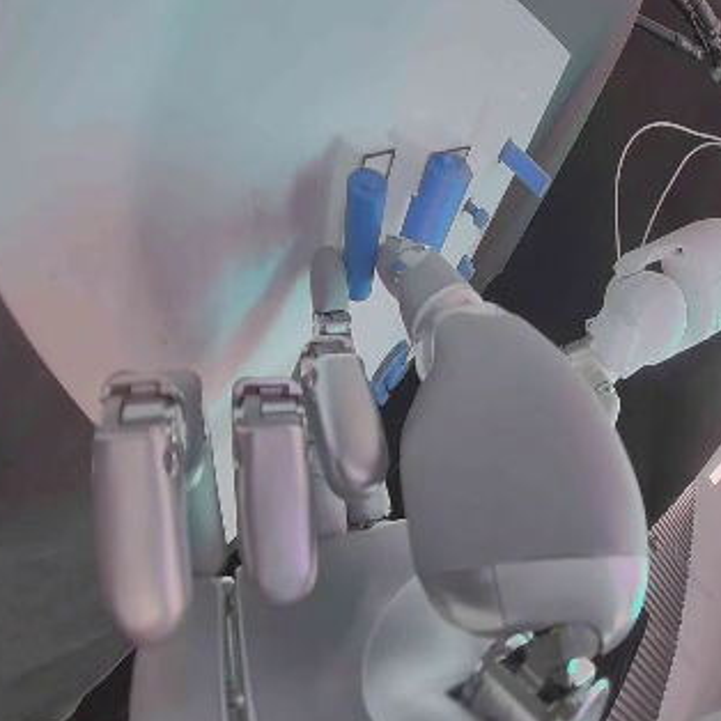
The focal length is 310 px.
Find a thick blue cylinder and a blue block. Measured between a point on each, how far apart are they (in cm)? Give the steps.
Thick blue cylinder: at (446, 177), depth ≈ 12.6 cm
Blue block: at (520, 161), depth ≈ 20.6 cm
Offset in the image plane ≈ 8.7 cm
Depth offset = 20.6 − 12.6 = 8.0 cm
Total distance = √(offset in the image plane² + depth offset²) = √(8.7² + 8.0²) = 11.8 cm
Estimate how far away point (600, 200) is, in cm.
56.4
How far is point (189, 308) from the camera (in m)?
0.093
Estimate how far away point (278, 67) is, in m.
0.068
